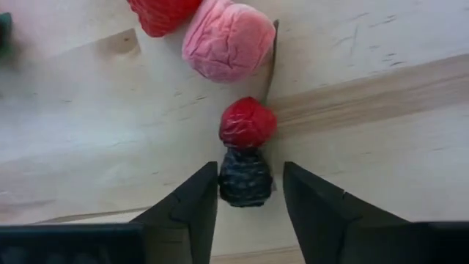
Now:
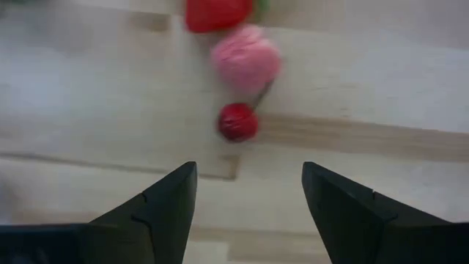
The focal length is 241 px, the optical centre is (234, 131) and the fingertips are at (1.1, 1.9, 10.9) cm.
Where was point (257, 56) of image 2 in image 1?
[229, 31]
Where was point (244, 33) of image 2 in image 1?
[204, 10]
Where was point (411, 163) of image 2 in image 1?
out of view
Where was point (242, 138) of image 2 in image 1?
[255, 142]
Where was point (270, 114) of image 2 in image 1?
[288, 97]
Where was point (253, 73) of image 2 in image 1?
[235, 56]
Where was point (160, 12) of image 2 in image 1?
[123, 29]
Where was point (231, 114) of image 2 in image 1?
[231, 118]
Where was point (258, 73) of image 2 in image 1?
[239, 52]
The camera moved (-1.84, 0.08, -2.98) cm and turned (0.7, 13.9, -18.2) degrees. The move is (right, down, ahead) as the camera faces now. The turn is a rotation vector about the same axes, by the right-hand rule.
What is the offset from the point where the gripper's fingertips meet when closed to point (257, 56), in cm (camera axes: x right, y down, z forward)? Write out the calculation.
Match in image 1: (229, 31)
Lens distortion: small
Without the rotation = (229, 31) rotated by (-0.7, -13.9, 18.2) degrees = (202, 27)
Disparity in x = 202 - 257 = -55 px
Pixels from centre = 202 - 234 = -32 px
Depth = (focal length × move right - pixels from centre × move ahead) / disparity = (241 × (-1.84) - (-32) × (-2.98)) / (-55) = (-443.44 - 95.36) / (-55) = -538.8 / (-55) = 9.8 cm
Right of the camera = (x - centre x) × depth / focal length = (257 - 234) × 9.8 / 241 = 0.9 cm
Down from the camera = (y - centre y) × depth / focal length = (56 - 131) × 9.8 / 241 = -3.0 cm
From the fingertips = (right, down, depth) - fingertips = (0.9, -3.0, 9.8) - (1.1, 1.9, 10.9) = (-0.2, -4.9, -1.1) cm
Between the fingers? no
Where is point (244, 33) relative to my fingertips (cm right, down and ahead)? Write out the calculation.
Match in image 1: (204, 10)
Lens distortion: small
Without the rotation = (204, 10) rotated by (-0.7, -13.9, 18.2) degrees = (185, -4)
Disparity in x = 185 - 244 = -59 px
Pixels from centre = 185 - 234 = -49 px
Depth = (focal length × move right - pixels from centre × move ahead) / disparity = (241 × (-1.84) - (-49) × (-2.98)) / (-59) = (-443.44 - 146.02) / (-59) = -589.46 / (-59) = 10.0 cm
Right of the camera = (x - centre x) × depth / focal length = (244 - 234) × 10.0 / 241 = 0.4 cm
Down from the camera = (y - centre y) × depth / focal length = (33 - 131) × 10.0 / 241 = -4.1 cm
From the fingertips = (right, down, depth) - fingertips = (0.4, -4.1, 10.0) - (1.1, 1.9, 10.9) = (-0.7, -6.0, -0.9) cm
Between the fingers? no
